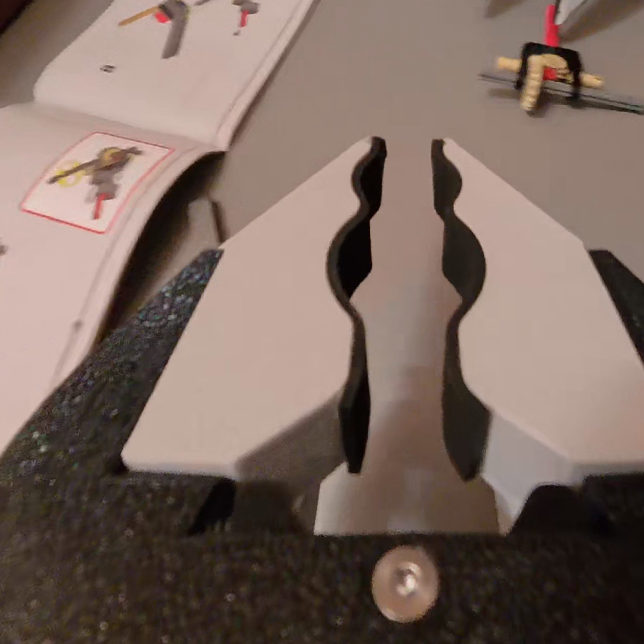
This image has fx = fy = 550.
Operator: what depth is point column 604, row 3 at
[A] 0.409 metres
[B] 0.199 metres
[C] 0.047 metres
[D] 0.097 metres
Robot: B
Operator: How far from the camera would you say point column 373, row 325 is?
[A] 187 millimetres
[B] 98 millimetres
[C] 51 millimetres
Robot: A
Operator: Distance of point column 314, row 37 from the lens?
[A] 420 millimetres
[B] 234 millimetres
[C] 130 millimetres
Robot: B
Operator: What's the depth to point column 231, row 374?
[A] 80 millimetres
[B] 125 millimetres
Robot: A
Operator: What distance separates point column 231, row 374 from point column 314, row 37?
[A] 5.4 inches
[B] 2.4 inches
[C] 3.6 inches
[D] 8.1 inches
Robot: D
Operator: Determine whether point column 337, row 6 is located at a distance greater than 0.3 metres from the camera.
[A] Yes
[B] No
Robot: B
